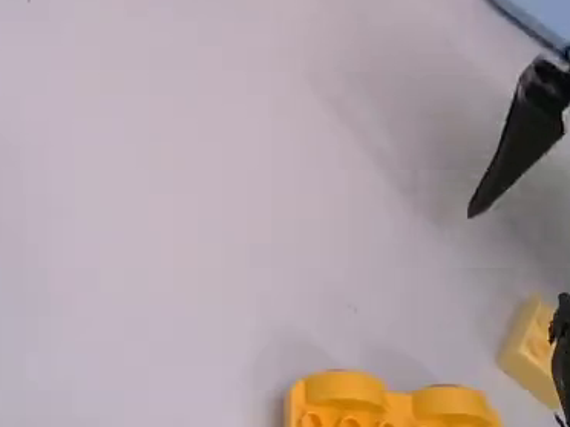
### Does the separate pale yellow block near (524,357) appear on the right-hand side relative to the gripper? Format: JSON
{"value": true}

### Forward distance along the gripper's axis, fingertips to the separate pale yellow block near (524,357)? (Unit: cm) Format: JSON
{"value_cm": 13.5}

